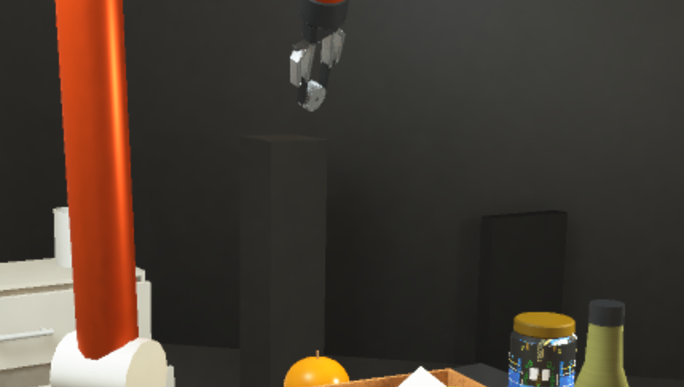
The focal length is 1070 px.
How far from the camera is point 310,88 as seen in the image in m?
1.591

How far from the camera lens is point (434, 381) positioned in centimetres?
115.0

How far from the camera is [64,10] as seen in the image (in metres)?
1.050

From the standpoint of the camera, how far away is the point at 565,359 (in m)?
1.161

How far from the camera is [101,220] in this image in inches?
42.58

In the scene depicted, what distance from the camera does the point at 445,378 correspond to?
1.243m

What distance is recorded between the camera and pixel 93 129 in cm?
106.5
